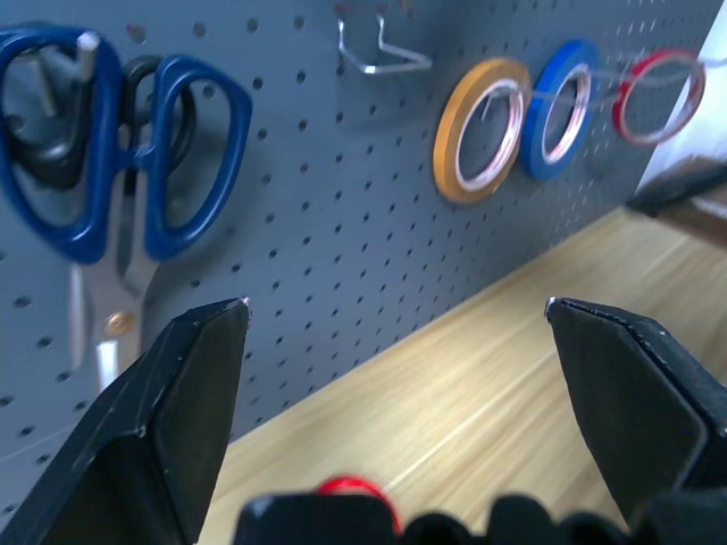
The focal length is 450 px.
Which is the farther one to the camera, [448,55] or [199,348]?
[448,55]

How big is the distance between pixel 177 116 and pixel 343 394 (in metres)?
0.26

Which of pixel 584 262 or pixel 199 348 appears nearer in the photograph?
pixel 199 348

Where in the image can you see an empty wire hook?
[382, 47]

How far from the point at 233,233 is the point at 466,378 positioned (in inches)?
9.88

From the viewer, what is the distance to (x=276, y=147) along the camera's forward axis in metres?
0.23

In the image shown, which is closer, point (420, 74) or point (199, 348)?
point (199, 348)

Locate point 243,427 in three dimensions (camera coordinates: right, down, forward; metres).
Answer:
(-0.091, 0.116, 0.338)

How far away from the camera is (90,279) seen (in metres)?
0.17

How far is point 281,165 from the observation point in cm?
23.8

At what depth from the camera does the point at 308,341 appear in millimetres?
336

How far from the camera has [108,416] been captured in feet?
0.21

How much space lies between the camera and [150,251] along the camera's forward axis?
0.18 metres

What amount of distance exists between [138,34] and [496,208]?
0.32 m

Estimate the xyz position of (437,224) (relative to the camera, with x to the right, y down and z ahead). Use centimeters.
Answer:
(6.0, -4.1, 36.3)

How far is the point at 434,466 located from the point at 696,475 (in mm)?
291

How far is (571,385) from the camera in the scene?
0.10 meters

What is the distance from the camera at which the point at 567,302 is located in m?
0.10
